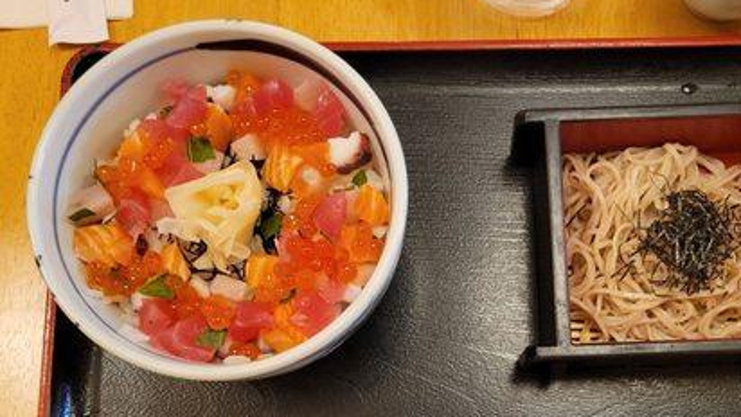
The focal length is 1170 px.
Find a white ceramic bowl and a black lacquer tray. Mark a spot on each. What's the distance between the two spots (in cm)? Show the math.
White ceramic bowl: pixel (132, 99), depth ≈ 50.2 cm
Black lacquer tray: pixel (491, 326), depth ≈ 54.8 cm
Gap across the image ≈ 18.3 cm
Depth gap = 54.8 − 50.2 = 4.6 cm
Straight-line distance = √(gap across the image² + depth gap²) = √(18.3² + 4.6²) = 18.9 cm
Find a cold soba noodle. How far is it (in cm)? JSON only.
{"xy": [666, 247], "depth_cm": 55.7}
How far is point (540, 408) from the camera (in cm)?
54.4
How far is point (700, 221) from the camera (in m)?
0.552
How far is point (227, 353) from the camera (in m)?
0.498
